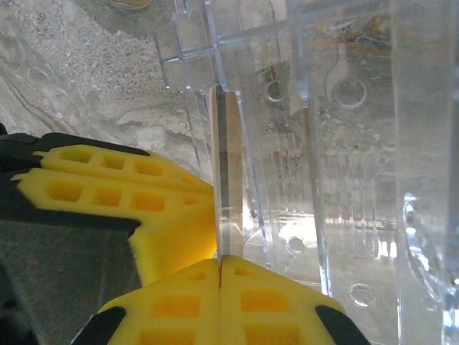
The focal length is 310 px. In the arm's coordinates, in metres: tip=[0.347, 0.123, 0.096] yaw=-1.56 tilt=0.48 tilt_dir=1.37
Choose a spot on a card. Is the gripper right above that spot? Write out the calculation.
Card: pixel (226, 166)
Where the gripper would land: (288, 176)
Offset right in the image ≈ -0.002 m
Offset up in the image ≈ 0.031 m
Image right, in the arm's axes = (cos(yaw), sin(yaw)) = (cos(-1.56), sin(-1.56)) = (0.011, -1.000)
Image up, in the arm's axes = (-sin(yaw), cos(yaw)) = (1.000, 0.011)
Move = offset right · image right + offset up · image up = -0.002 · (0.011, -1.000) + 0.031 · (1.000, 0.011) = (0.031, 0.002) m
Target = tip + move = (0.347, 0.123) + (0.031, 0.002) = (0.378, 0.125) m
Length of the move = √(0.031² + 0.002²) = 0.031 m
Lined up (within 0.02 m)? 0.031 ≥ 0.02, so no
